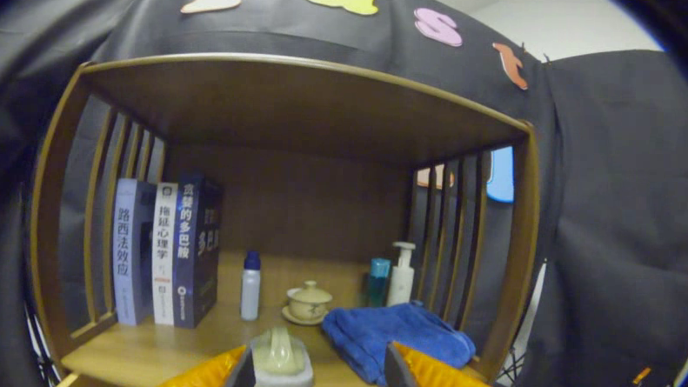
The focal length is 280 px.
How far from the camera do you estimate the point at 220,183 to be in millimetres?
546

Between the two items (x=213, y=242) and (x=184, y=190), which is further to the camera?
(x=213, y=242)

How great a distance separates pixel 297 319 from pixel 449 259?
0.958 feet

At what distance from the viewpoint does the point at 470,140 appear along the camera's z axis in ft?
1.329

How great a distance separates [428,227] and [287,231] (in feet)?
0.925

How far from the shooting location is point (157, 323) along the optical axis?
1.096 ft

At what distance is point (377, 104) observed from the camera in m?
0.341

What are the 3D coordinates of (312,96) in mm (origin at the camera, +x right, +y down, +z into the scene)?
(-36, -137, 331)

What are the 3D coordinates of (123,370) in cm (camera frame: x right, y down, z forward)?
(-25.1, 21.6, 18.6)

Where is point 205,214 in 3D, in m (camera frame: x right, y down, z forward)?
(-0.222, 0.032, 0.421)

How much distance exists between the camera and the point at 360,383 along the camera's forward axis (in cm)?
26.6

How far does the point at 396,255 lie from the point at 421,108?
398mm

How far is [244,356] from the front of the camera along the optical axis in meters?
0.111

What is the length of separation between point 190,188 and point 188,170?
18.6cm

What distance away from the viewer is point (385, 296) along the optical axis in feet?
1.735

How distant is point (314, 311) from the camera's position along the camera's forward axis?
439 mm

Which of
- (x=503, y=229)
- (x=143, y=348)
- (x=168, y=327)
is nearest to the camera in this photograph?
(x=143, y=348)

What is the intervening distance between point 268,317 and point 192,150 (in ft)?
1.374

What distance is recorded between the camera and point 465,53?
32.51 inches

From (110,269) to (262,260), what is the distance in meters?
0.307

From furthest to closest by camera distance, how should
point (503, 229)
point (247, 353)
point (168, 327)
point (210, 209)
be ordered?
point (503, 229)
point (210, 209)
point (168, 327)
point (247, 353)

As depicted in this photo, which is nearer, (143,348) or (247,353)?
(247,353)

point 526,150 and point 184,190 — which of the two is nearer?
point 526,150
